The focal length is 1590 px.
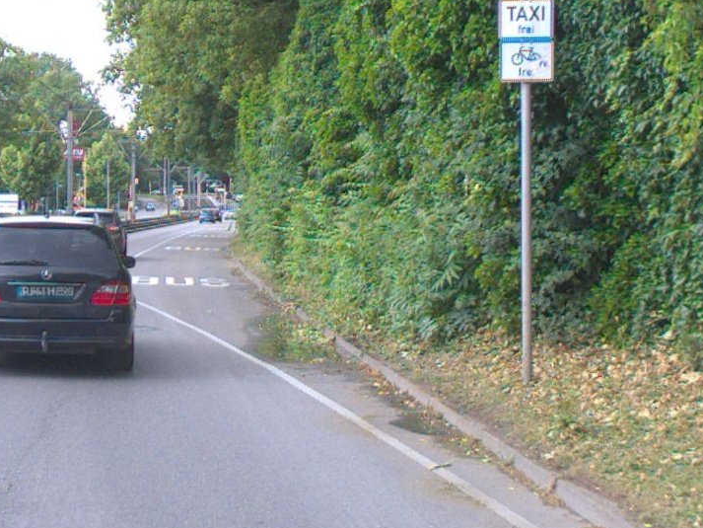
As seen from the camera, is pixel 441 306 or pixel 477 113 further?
pixel 441 306

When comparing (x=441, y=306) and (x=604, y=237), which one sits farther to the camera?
(x=441, y=306)

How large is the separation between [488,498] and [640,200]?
5.38 m

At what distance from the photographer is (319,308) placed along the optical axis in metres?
22.7

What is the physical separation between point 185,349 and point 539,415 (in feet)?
24.5

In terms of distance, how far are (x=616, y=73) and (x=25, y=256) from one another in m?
5.44

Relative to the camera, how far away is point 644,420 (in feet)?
34.2

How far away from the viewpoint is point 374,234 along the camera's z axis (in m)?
19.2

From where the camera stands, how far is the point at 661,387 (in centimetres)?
1188

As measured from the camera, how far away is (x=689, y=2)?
10.5m

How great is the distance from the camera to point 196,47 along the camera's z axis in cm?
3349

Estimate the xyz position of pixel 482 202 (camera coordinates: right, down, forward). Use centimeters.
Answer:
(121, -55, 1514)

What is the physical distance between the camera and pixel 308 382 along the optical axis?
1482cm

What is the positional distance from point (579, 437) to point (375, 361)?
666cm

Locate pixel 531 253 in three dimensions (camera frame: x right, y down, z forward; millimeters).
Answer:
(1584, -94, 14483)

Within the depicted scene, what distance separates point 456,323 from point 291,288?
1172 centimetres

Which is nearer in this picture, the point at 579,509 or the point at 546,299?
the point at 579,509

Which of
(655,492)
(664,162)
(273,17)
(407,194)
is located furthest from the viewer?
(273,17)

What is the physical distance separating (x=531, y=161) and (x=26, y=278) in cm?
462

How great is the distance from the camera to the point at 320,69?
86.2 feet

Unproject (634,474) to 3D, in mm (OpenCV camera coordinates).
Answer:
(1525, 1087, 9018)

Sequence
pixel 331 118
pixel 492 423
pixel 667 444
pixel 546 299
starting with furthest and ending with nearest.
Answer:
1. pixel 331 118
2. pixel 546 299
3. pixel 492 423
4. pixel 667 444

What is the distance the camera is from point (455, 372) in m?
14.2
